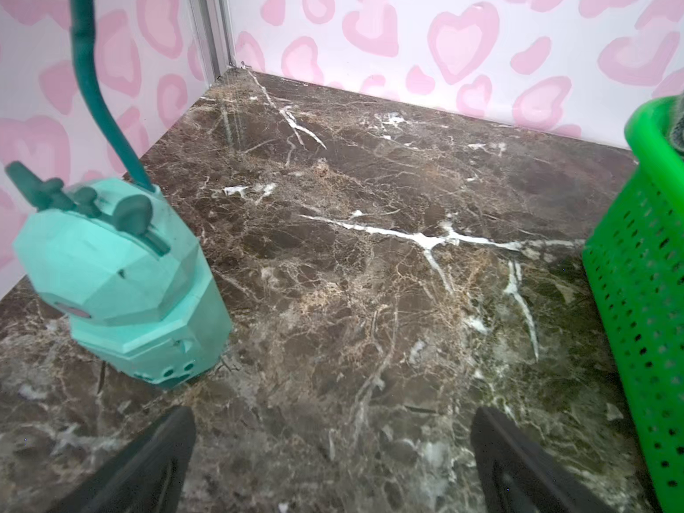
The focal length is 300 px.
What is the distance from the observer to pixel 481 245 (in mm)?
236

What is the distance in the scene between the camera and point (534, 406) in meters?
0.170

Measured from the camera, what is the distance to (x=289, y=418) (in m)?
0.155

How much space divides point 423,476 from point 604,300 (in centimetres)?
15.9

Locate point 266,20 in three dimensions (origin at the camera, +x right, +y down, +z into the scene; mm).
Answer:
(-89, -259, 341)

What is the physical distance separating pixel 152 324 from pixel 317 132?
24.7 cm

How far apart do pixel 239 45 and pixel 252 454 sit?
0.412 m

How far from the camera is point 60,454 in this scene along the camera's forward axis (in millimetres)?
136

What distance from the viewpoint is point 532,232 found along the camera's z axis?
0.249 meters

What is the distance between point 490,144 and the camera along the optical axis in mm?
323

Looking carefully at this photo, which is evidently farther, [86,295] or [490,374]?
[490,374]

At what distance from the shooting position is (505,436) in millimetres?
82

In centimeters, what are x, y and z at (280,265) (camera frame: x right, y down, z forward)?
(-4.4, 0.6, 20.9)

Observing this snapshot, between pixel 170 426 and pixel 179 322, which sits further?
pixel 179 322

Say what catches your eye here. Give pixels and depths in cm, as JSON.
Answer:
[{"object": "small mint-green gadget", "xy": [120, 283], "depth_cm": 9.8}, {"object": "bare table", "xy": [377, 265], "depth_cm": 21.7}]

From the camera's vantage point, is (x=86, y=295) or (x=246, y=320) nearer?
(x=86, y=295)

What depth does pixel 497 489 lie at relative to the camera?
8.8cm

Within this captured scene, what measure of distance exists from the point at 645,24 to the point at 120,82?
1.691 feet
